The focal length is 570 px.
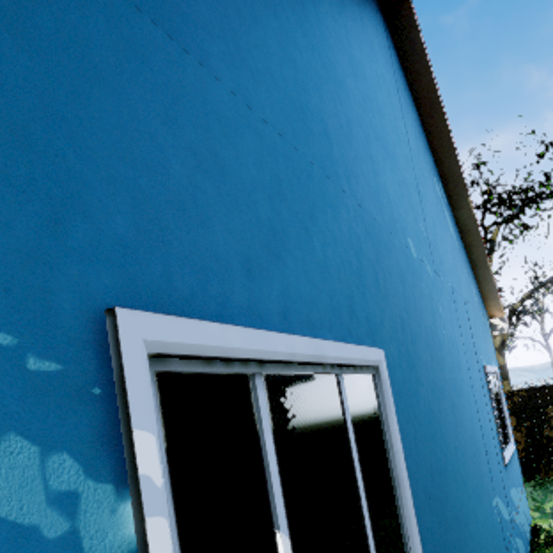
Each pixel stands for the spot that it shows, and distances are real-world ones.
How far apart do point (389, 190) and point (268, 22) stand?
1.87 meters

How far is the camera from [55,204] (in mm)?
1275

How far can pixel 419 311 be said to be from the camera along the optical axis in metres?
4.31

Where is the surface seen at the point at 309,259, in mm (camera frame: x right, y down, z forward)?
(158, -63, 2463)

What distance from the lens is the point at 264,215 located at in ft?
7.14

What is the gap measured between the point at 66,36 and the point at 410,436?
8.51 ft

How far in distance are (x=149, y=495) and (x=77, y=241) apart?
548 millimetres

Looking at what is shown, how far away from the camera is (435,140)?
7.40m

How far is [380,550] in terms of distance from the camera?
2.38 m

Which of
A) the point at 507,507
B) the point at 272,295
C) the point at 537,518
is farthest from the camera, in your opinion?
the point at 537,518

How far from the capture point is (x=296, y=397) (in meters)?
2.06

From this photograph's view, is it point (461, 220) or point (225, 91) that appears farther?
point (461, 220)

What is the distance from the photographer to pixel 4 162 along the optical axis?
120cm

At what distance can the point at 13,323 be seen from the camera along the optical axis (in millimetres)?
1097

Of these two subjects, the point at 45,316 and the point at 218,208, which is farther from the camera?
the point at 218,208

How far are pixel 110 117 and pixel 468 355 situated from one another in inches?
222

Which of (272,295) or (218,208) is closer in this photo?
(218,208)

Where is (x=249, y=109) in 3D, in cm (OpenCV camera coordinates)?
(-8, -62, 231)

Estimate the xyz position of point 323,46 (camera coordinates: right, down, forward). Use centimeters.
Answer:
(32, -135, 358)

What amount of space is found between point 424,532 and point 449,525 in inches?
26.9

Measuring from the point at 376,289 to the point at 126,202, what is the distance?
2.09 m

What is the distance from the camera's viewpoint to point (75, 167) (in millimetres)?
1359

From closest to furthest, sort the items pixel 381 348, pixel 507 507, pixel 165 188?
pixel 165 188, pixel 381 348, pixel 507 507
